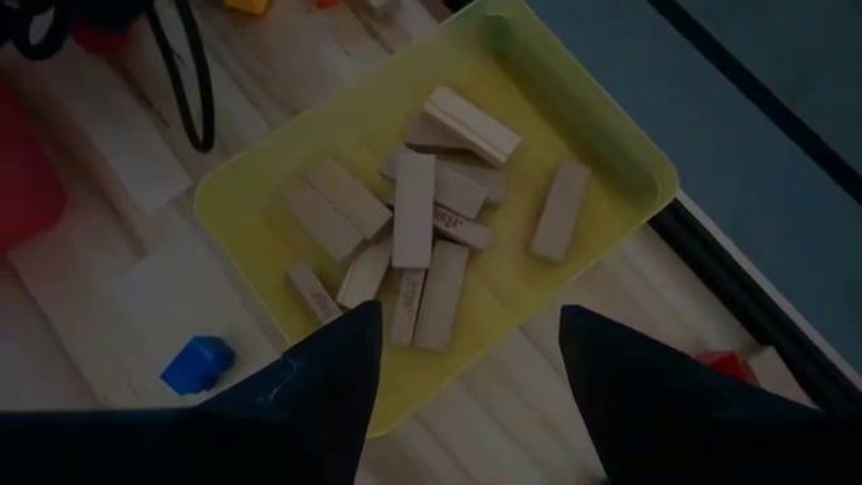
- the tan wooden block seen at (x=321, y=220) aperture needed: 2.3 cm
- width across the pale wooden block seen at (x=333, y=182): 2.4 cm
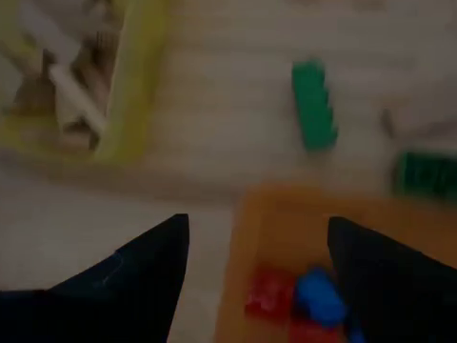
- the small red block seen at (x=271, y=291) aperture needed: 3.2 cm
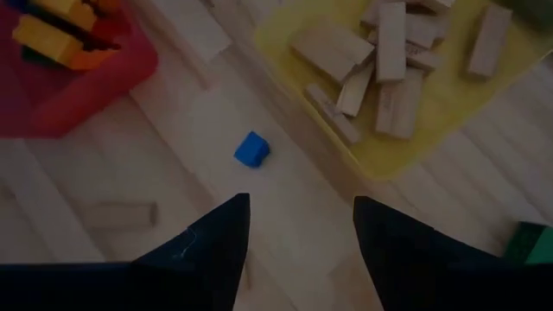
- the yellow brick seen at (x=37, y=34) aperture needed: 3.1 cm
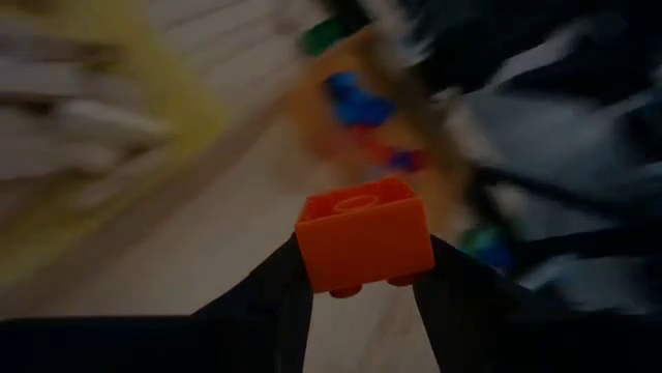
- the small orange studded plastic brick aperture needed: 3.1 cm
